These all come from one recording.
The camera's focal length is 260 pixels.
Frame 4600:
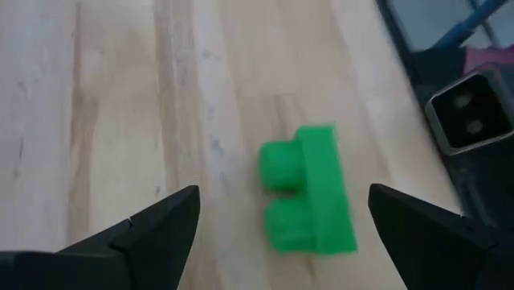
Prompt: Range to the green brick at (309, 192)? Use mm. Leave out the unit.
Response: 123

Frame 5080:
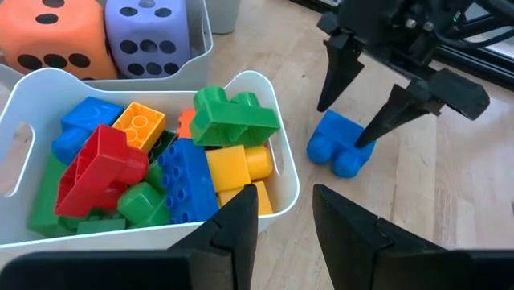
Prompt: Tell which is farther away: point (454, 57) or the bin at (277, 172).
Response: point (454, 57)

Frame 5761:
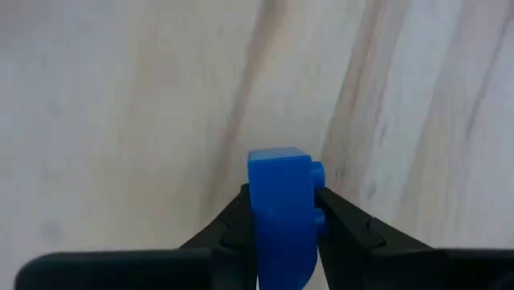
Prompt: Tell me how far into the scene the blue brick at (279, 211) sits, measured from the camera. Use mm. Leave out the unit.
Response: 81

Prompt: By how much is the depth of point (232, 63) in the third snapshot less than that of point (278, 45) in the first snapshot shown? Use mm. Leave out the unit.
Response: 74

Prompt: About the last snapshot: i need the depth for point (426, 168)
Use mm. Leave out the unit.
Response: 126

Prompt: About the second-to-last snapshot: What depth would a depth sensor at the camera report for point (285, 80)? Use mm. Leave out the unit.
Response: 362

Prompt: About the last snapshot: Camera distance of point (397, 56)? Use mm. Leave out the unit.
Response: 121

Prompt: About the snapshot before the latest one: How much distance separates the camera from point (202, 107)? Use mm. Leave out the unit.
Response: 180

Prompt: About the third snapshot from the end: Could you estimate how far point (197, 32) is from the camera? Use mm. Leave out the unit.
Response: 179

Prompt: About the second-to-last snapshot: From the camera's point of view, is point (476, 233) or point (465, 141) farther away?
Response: point (465, 141)

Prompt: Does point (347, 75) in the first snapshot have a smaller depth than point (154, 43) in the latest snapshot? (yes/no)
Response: no

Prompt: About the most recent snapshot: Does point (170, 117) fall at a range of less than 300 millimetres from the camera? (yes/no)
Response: yes

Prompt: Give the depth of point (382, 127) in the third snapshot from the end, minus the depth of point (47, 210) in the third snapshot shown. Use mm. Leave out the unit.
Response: 70

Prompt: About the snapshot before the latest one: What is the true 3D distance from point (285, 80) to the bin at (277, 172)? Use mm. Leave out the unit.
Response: 194

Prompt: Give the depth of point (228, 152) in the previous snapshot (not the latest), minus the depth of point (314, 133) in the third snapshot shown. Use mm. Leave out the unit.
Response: 78

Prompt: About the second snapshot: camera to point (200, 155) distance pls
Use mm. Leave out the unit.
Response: 188

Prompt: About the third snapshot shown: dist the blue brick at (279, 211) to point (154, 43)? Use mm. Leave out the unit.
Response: 88

